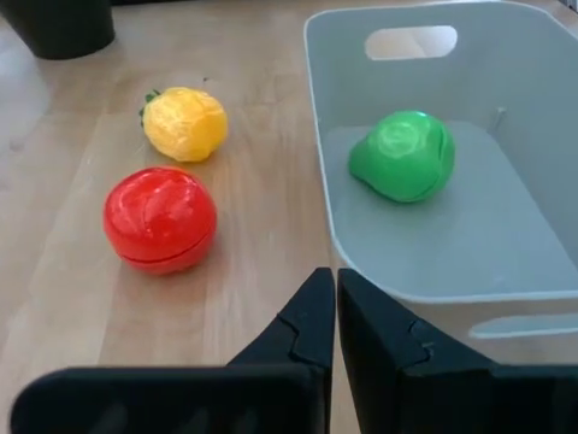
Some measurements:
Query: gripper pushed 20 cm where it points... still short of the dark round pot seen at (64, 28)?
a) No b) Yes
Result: b)
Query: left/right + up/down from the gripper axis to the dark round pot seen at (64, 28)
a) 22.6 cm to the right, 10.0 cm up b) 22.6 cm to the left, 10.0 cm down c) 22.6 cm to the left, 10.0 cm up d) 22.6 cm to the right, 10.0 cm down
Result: c)
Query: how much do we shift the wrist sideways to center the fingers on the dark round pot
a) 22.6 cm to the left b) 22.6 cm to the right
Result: a)
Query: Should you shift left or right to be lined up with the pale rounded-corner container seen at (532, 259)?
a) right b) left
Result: a)
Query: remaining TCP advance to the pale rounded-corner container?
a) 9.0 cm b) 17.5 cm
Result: a)
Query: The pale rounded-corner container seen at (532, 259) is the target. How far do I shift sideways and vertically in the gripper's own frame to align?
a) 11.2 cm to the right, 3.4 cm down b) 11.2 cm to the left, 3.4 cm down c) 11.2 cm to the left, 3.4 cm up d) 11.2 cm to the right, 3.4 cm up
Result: a)
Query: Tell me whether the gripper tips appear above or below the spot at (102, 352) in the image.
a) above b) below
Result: a)
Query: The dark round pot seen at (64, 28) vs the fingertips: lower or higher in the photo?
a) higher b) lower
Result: a)
